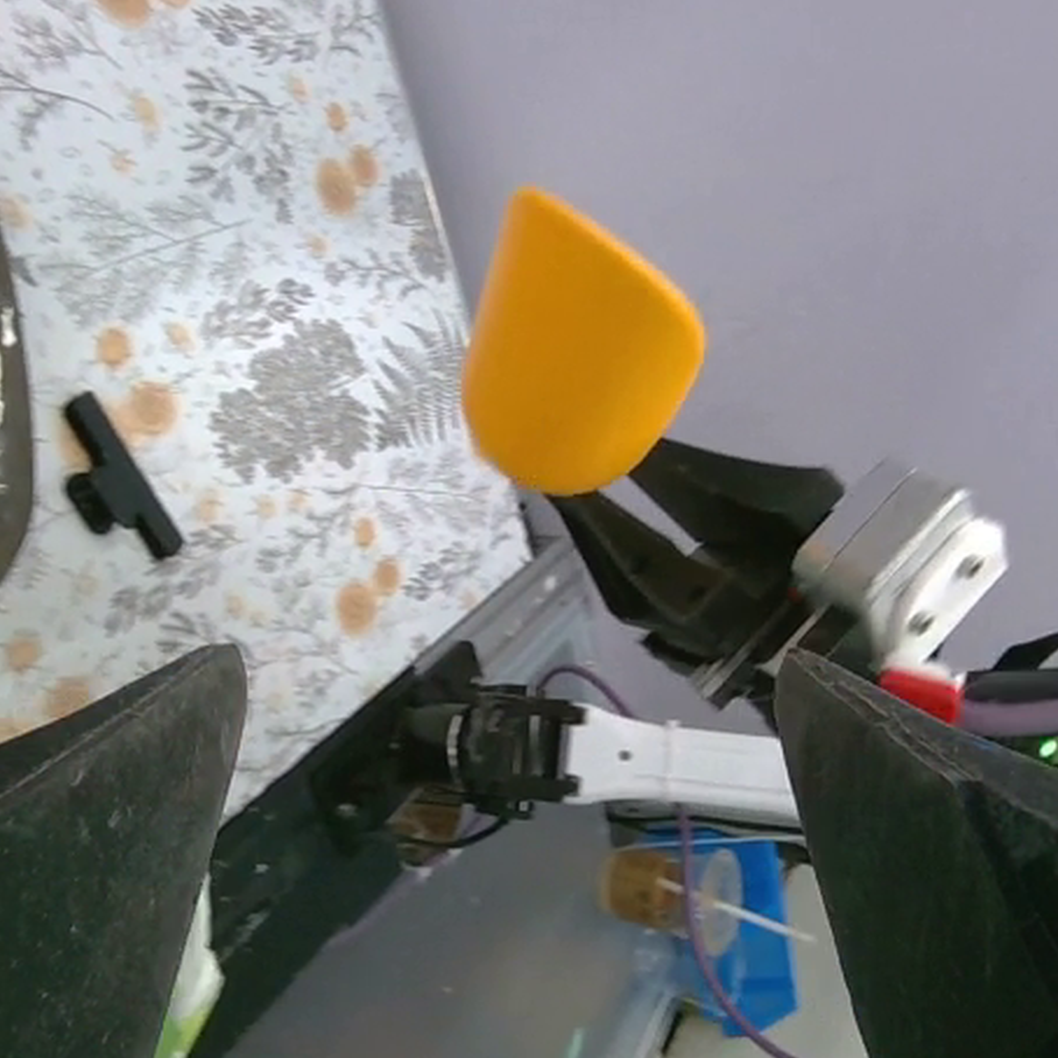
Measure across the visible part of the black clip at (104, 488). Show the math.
Real size ≈ 3.9 cm
Edge pixels: (74, 507), (138, 468)
Size in pixels = sqrt((138 - 74)^2 + (507 - 468)^2) = 75 px
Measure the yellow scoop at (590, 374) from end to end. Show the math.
Real size ≈ 5.4 cm
Edge pixels: (481, 305), (668, 424)
Size in pixels = sqrt((668 - 481)^2 + (424 - 305)^2) = 222 px
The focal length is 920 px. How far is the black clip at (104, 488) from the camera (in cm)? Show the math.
Depth = focal length * real size / size in pixels = 920 * 3.9 / 75 = 47.8 cm
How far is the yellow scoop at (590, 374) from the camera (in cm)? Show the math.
Depth = focal length * real size / size in pixels = 920 * 5.4 / 222 = 22.4 cm
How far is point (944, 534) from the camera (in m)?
0.222
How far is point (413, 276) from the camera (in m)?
0.731
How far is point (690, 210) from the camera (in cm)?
70.4
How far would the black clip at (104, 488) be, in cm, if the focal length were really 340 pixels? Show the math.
Depth = focal length * real size / size in pixels = 340 * 3.9 / 75 = 17.7 cm
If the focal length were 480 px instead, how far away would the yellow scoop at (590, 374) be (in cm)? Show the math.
Depth = focal length * real size / size in pixels = 480 * 5.4 / 222 = 11.7 cm
